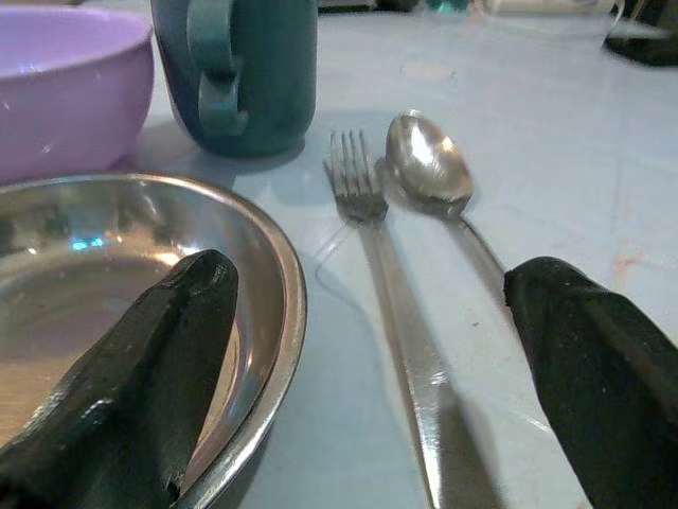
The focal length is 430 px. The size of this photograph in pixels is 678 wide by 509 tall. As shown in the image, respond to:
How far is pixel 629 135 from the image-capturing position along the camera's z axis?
0.290 meters

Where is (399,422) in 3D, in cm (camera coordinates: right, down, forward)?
(1.7, 4.9, 12.2)

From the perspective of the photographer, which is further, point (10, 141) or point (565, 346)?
point (10, 141)

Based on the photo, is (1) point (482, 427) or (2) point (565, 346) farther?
(1) point (482, 427)

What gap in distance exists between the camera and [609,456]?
0.218 feet

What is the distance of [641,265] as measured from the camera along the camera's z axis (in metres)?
0.183

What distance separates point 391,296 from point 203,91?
111 mm

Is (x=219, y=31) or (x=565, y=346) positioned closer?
(x=565, y=346)

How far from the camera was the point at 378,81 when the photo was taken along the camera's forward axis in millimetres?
359

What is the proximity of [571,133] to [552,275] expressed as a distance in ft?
0.809

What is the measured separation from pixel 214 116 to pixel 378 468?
0.146 m

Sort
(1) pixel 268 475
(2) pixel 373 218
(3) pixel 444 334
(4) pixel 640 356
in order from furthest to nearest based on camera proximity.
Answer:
(2) pixel 373 218 → (3) pixel 444 334 → (1) pixel 268 475 → (4) pixel 640 356

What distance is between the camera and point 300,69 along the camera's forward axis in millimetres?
212

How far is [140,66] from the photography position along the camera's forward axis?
184 millimetres

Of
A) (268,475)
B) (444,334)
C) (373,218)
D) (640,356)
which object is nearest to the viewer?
(640,356)

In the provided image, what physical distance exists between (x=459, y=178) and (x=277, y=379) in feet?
0.467

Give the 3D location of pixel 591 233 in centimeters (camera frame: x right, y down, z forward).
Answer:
(11.7, -0.8, 19.9)

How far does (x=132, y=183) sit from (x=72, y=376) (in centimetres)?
11.8

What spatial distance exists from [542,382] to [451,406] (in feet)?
0.146

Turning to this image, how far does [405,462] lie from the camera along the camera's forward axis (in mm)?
113

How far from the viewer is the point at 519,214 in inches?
8.20

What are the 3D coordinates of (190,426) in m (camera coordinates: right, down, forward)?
(-0.027, 0.031, 0.076)

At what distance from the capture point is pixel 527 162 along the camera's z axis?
251 millimetres
